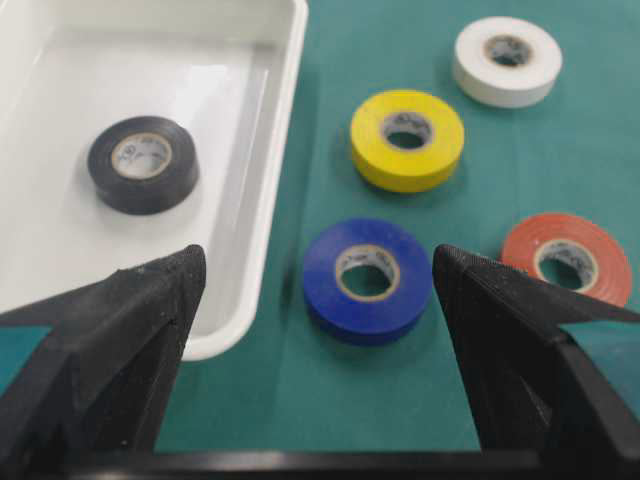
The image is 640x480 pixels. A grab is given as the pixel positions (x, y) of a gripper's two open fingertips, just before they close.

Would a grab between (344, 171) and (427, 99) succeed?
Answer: Yes

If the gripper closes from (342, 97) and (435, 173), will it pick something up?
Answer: No

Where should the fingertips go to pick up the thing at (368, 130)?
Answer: [[338, 131], [470, 158]]

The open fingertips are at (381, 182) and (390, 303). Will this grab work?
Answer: No

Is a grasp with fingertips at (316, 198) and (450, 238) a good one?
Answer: No

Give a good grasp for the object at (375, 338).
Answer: [[305, 244], [423, 337]]

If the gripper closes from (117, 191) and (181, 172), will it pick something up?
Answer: No

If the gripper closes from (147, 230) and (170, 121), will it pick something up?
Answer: Yes

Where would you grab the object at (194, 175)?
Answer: [[78, 191], [213, 152]]

